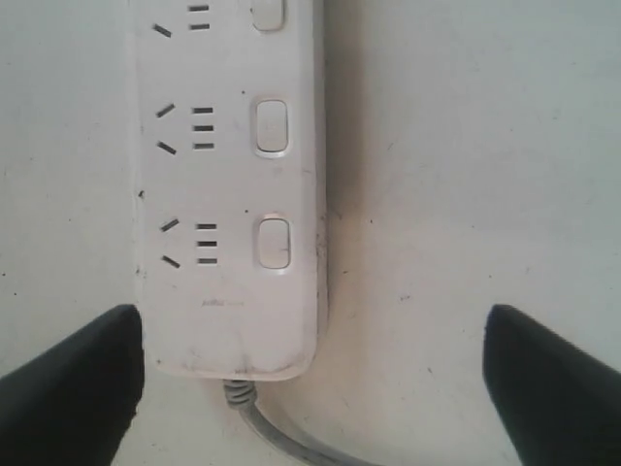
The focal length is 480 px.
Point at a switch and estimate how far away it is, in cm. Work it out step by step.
Location: (273, 243)
Edges: (273, 217), (273, 268)
Apparent size = 268 - 217 = 51 px
Physical size ≈ 1.7 cm
Distance from the camera = focal length × physical size / apparent size = 480 × 1.7 / 51 = 16.0 cm
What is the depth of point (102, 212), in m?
0.21
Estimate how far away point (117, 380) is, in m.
0.10
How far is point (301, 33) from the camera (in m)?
0.16
